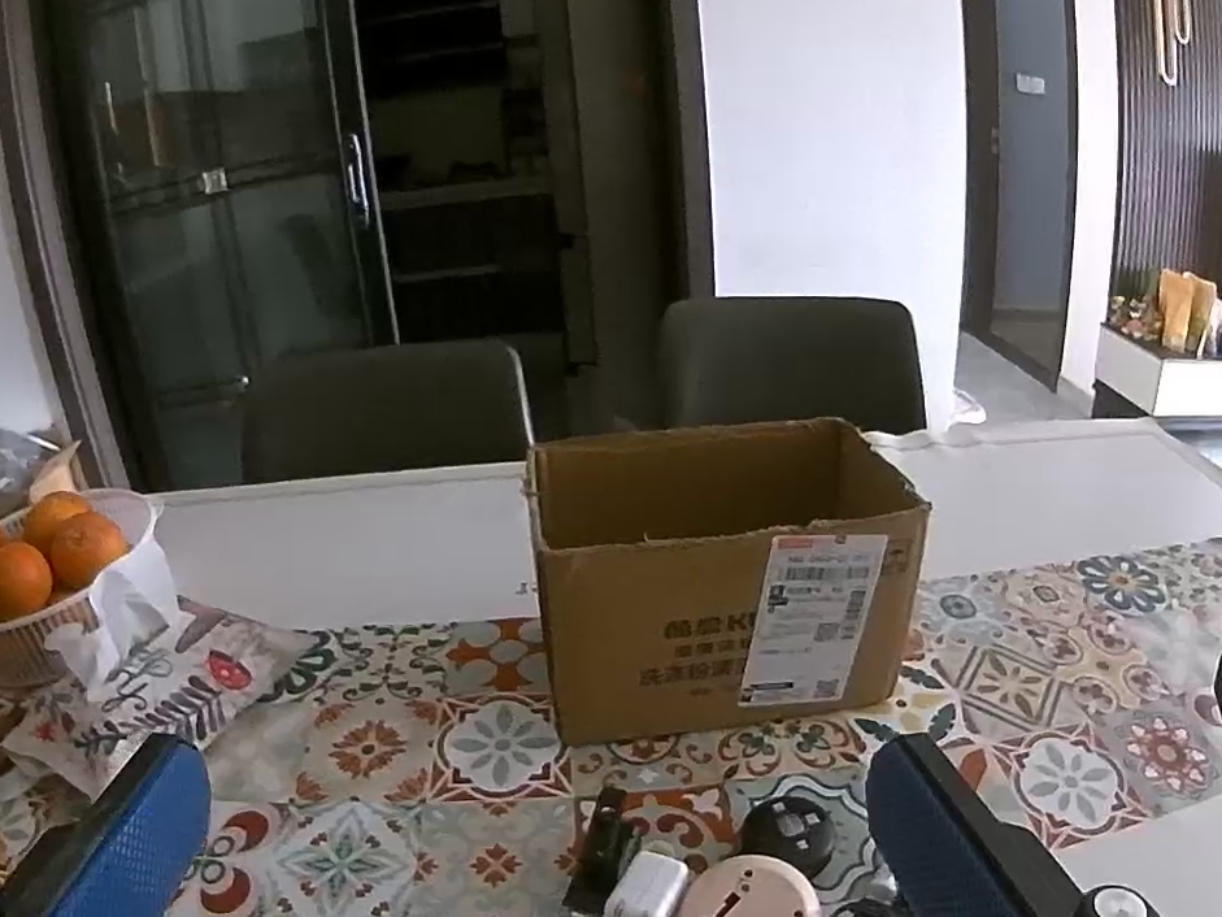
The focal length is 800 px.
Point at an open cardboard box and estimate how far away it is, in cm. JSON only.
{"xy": [721, 587], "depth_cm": 44.4}
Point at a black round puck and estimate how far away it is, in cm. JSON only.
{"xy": [785, 830], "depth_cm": 39.8}
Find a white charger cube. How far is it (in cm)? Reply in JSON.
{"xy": [644, 903], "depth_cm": 35.0}
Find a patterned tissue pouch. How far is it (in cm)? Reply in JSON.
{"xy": [159, 685], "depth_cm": 50.2}
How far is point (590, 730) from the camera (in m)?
0.497
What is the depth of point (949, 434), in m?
0.863
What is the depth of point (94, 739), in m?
0.458
